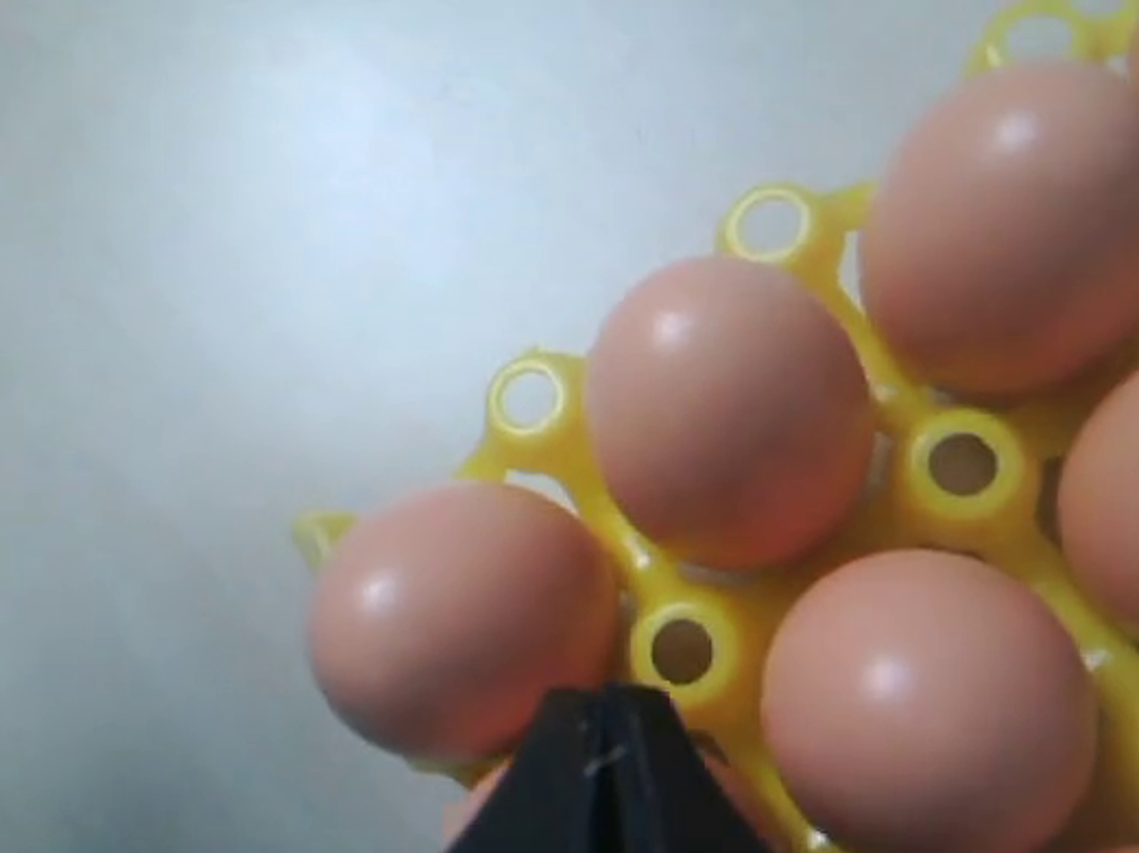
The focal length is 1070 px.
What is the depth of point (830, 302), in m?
0.171
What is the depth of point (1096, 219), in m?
0.135
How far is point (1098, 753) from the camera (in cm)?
14.7
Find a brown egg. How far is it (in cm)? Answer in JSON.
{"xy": [1022, 238], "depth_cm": 13.8}
